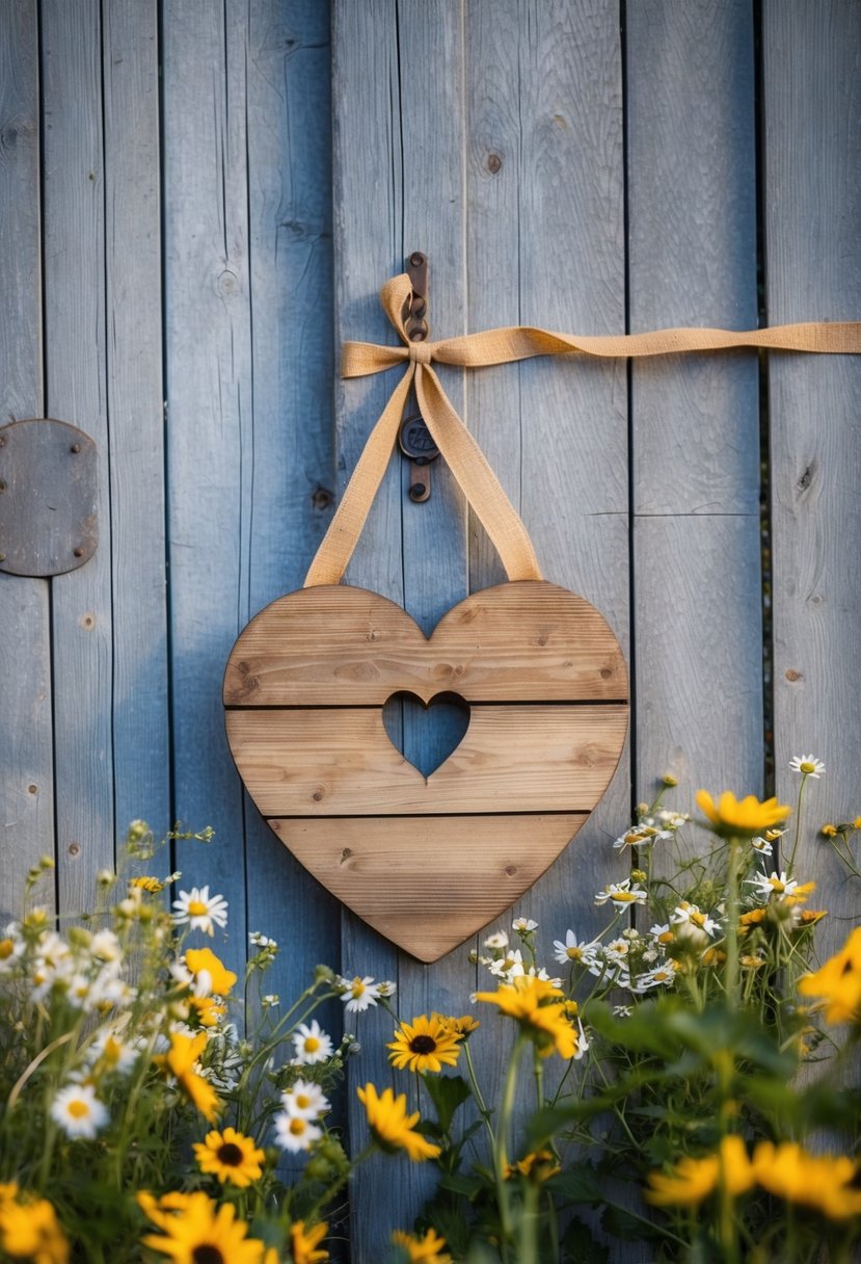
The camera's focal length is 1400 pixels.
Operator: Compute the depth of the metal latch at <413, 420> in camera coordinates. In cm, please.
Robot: About 115.3 centimetres.
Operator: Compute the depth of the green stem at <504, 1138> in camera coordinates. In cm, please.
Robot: About 82.6 centimetres.
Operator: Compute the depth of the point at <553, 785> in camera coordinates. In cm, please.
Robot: About 110.7 centimetres.
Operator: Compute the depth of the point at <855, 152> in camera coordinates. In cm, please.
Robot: About 117.3 centimetres.
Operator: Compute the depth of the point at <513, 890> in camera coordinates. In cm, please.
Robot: About 110.4 centimetres.
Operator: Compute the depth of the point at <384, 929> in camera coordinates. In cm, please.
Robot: About 110.4 centimetres.
